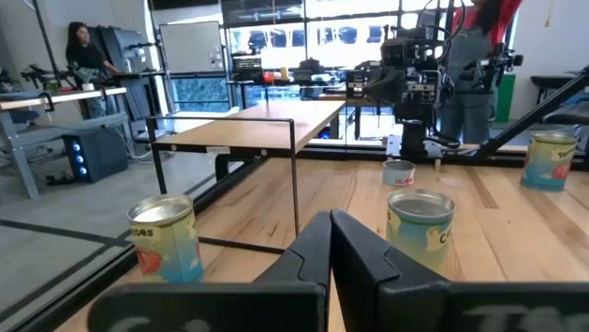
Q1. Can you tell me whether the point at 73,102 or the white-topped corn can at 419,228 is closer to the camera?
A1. the white-topped corn can at 419,228

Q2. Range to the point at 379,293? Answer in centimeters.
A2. 5.7 cm

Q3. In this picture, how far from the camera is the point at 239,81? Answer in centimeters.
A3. 379.6 cm

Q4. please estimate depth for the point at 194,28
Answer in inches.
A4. 162.6 in

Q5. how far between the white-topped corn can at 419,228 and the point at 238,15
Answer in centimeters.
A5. 418.4 cm

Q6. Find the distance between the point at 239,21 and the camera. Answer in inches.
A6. 153.6 in

